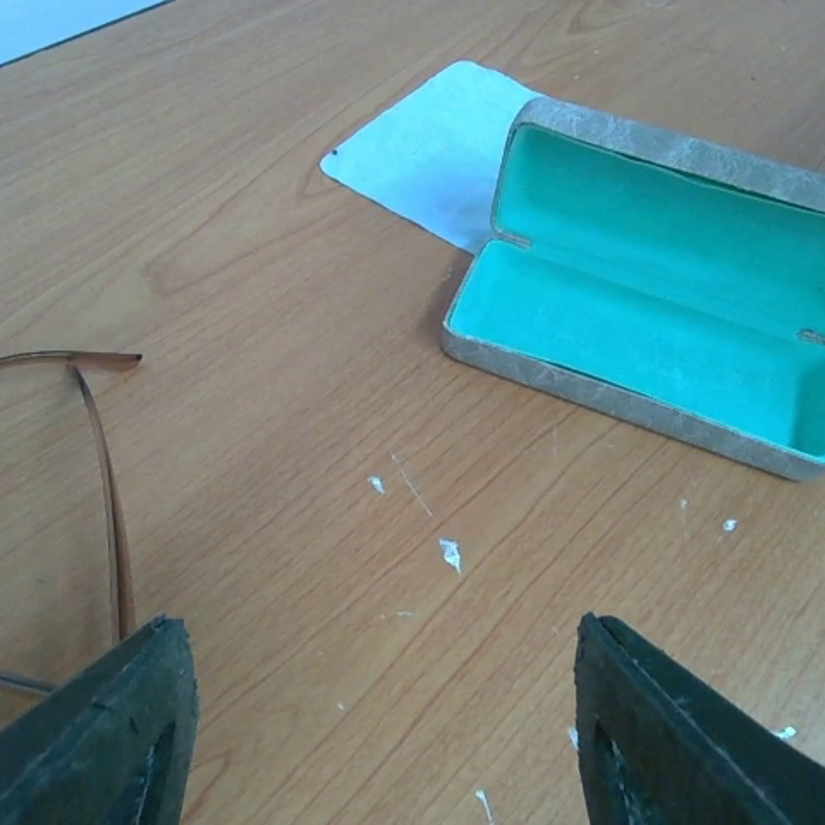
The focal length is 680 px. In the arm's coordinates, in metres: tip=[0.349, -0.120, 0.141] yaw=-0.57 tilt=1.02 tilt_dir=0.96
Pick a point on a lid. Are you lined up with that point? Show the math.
Lid: at (702, 231)
Where the gripper would land if lowered straight down: (360, 769)
Gap right in the picture ≈ 0.133 m
Gap up in the picture ≈ 0.187 m
Picture right, in the arm's axes = (cos(yaw), sin(yaw)) = (cos(-0.57), sin(-0.57)) = (0.842, -0.540)
Picture up, in the arm's axes = (-sin(yaw), cos(yaw)) = (0.540, 0.842)
Move = gap right × picture right + gap up × picture up = 0.133 × (0.842, -0.540) + 0.187 × (0.540, 0.842) = (0.213, 0.086) m
Target = tip + move = (0.349, -0.120) + (0.213, 0.086) = (0.562, -0.034) m
Length of the move = √(0.213² + 0.086²) = 0.230 m
Lined up (within 0.02 m)? 0.230 ≥ 0.02, so no
